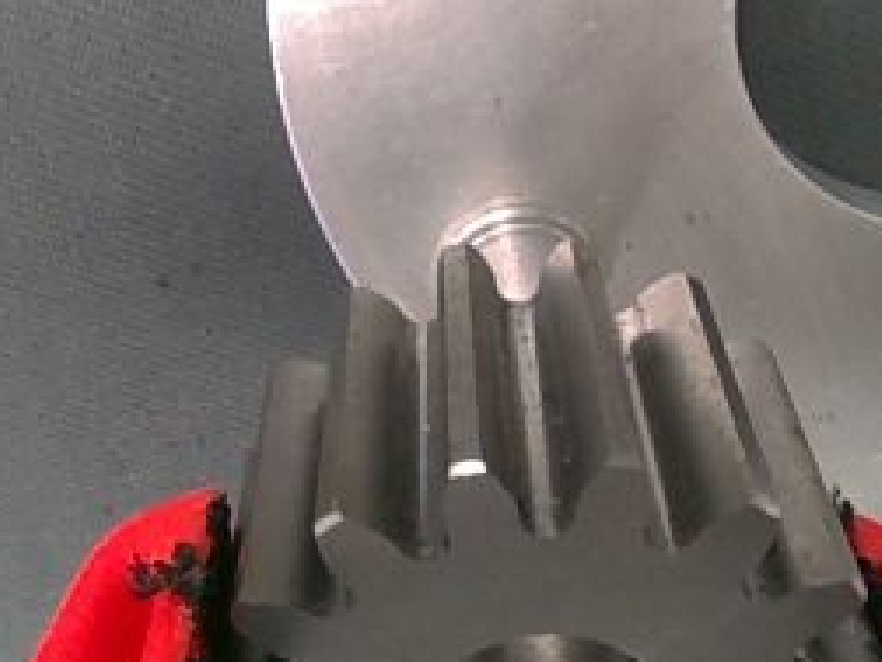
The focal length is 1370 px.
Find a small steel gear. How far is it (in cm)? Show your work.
Pixel: (551, 597)
Edges: (235, 602), (853, 560)
Span in the image = √((853 − 235)² + (602 − 560)²) = 619 px
True span ≈ 3.6 cm
Distance from the camera = focal length × true span / span in the image = 1370 × 3.6 / 619 = 8.0 cm
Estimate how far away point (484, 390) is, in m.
0.083
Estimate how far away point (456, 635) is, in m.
0.080
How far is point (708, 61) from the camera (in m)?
0.132
